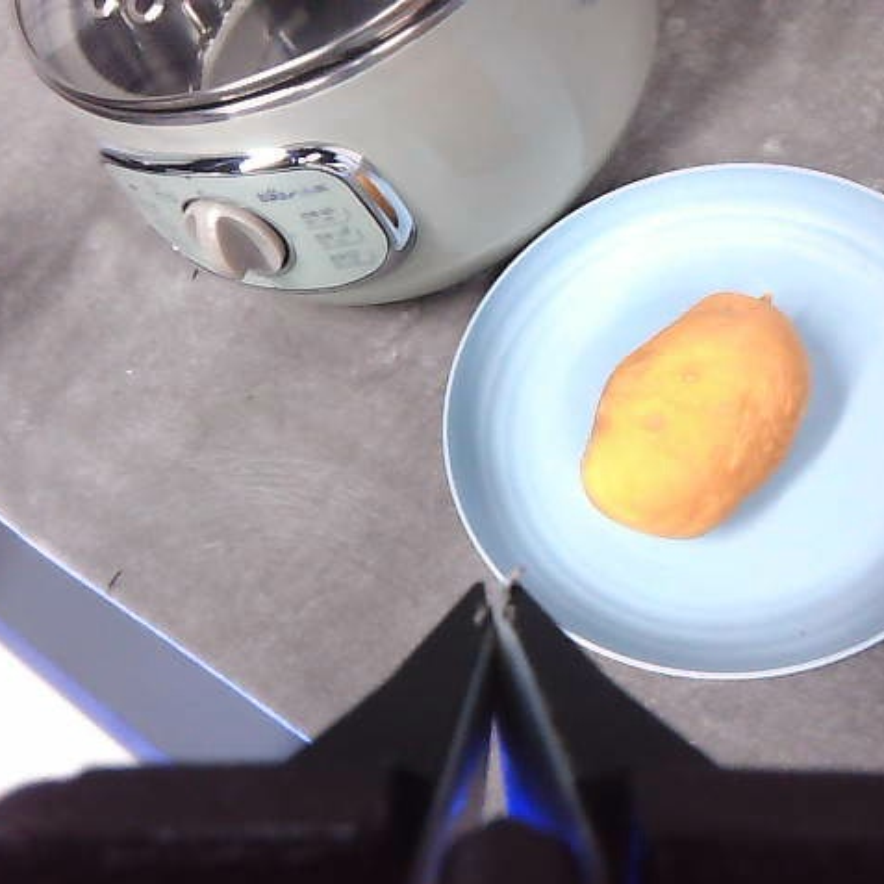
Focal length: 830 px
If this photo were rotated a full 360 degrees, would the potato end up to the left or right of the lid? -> right
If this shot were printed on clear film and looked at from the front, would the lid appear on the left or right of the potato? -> left
